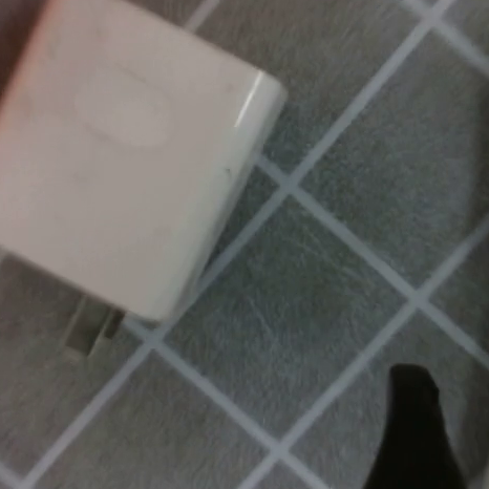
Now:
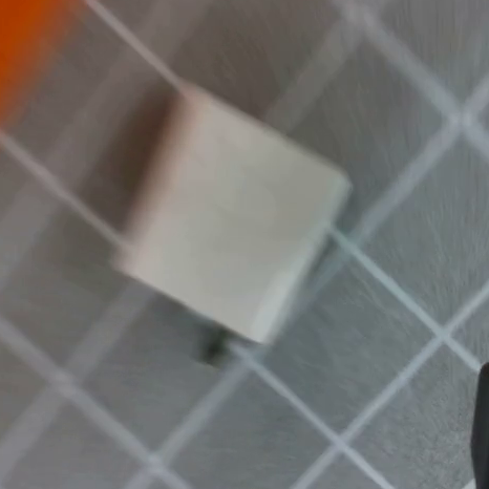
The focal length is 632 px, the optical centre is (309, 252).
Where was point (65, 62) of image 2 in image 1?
out of view
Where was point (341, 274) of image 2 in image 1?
[276, 219]
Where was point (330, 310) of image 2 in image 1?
[261, 269]
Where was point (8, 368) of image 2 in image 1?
out of view
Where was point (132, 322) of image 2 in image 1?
out of view
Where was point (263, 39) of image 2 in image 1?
out of view
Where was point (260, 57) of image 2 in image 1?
out of view
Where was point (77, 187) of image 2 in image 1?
out of view
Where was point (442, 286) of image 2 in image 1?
[415, 233]
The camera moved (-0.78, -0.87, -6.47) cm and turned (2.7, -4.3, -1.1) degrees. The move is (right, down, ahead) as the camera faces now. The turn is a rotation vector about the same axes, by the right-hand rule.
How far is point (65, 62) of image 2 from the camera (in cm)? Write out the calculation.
In image 1: out of view, so can't triangulate
Depth by eye: about 22.7 cm
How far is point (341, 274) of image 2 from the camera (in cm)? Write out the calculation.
In image 1: (276, 219)
Lens distortion: small
Corrected for the turn = (276, 219) rotated by (-2.7, 4.3, 1.1) degrees = (324, 249)
Parallax in y = 249 - 274 = -25 px
Pixels from centre = 249 - 252 = -3 px
Depth = (focal length * move down - pixels from centre * move ahead) / parallax = (632 * (-0.87) - (-3) * (-6.47)) / (-25) = (-549.84 - 19.41) / (-25) = -569.25 / (-25) = 22.8 cm
